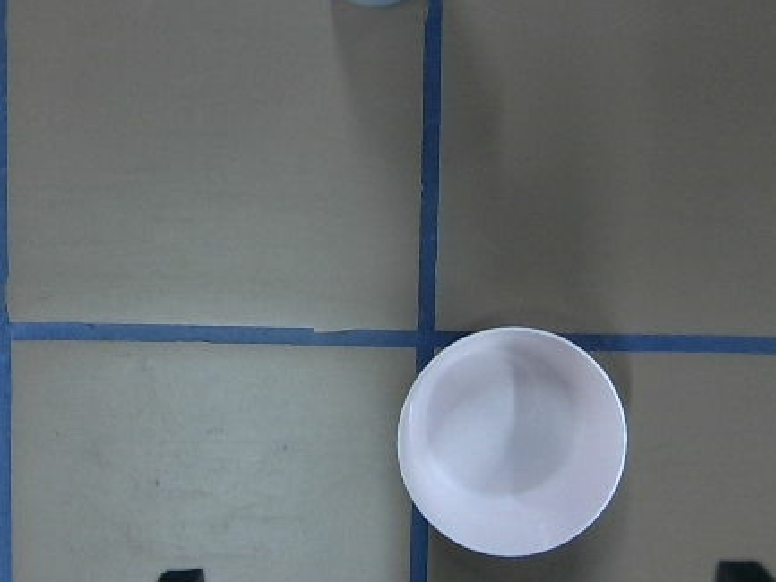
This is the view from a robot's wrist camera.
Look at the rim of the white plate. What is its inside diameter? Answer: About 109 millimetres
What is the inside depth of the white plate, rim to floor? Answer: About 42 millimetres
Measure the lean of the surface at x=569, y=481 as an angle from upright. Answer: About 22 degrees
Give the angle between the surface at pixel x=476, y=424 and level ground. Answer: About 1 degree
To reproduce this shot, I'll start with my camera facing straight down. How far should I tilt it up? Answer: About 4 degrees
